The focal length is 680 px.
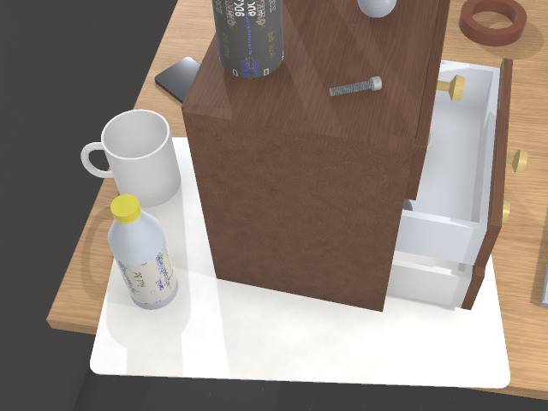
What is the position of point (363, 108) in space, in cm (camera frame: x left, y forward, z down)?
(-8.2, 62.5, -8.9)

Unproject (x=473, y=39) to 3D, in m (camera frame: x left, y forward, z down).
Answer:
(-0.331, 1.124, -0.275)

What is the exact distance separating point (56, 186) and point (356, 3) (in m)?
0.775

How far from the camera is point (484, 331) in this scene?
813 millimetres

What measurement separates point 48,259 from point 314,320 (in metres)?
0.660

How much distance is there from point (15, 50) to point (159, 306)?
1.706 ft

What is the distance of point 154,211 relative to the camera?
0.939 m

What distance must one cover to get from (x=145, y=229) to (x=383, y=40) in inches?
12.61

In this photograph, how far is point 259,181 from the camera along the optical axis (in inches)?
27.00

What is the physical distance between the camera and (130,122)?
928mm

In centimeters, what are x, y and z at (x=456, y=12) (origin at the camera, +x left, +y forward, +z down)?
(-31.6, 117.4, -33.4)

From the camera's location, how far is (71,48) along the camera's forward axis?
1.281 metres

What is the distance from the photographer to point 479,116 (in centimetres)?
87.1

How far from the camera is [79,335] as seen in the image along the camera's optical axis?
4.845ft

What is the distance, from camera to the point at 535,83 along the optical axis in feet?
3.489

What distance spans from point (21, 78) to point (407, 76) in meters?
0.719

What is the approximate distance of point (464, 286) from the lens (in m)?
0.780
